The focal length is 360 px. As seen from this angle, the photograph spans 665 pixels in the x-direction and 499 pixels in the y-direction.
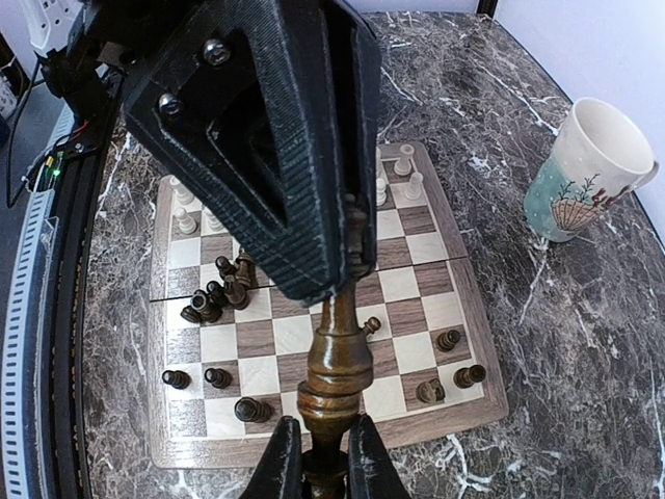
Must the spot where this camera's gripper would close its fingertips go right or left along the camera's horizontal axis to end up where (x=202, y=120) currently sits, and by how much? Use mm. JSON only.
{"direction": "left", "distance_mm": 35}

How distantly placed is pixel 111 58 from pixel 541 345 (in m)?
0.369

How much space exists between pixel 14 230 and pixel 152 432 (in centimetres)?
35.1

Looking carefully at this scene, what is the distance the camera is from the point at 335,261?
79mm

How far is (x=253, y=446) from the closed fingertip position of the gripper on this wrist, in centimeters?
17.8

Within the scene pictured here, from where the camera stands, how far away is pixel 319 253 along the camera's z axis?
79mm

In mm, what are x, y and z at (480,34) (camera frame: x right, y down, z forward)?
(292, -399, 534)

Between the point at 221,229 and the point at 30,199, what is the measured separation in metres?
0.325

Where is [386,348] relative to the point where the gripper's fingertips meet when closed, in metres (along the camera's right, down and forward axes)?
(0.049, 0.024, 0.174)

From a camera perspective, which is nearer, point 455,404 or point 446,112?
point 455,404

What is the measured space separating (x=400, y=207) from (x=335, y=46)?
0.245 metres

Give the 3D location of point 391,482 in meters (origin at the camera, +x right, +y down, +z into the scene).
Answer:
(0.014, 0.047, 0.061)

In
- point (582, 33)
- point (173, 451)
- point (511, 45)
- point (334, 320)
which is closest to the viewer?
point (334, 320)

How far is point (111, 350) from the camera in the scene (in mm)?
292

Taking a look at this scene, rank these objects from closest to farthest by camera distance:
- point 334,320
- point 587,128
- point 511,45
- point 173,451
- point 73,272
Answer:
point 334,320 < point 173,451 < point 587,128 < point 73,272 < point 511,45

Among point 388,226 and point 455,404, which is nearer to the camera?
point 455,404

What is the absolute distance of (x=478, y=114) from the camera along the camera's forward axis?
424mm

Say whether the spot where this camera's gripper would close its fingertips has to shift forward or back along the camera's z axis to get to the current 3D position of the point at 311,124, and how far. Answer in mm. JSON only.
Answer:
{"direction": "back", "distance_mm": 21}

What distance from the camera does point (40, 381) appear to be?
0.271 m

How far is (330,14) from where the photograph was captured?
0.092 m

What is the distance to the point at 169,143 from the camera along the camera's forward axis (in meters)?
0.090

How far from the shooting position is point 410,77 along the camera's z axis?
0.461 metres

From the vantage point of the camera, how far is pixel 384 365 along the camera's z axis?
10.30 inches

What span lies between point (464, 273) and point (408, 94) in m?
0.275

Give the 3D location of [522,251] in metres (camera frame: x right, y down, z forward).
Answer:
(0.207, 0.001, 0.331)

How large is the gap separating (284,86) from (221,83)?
26 mm

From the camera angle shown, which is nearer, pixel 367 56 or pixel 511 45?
pixel 367 56
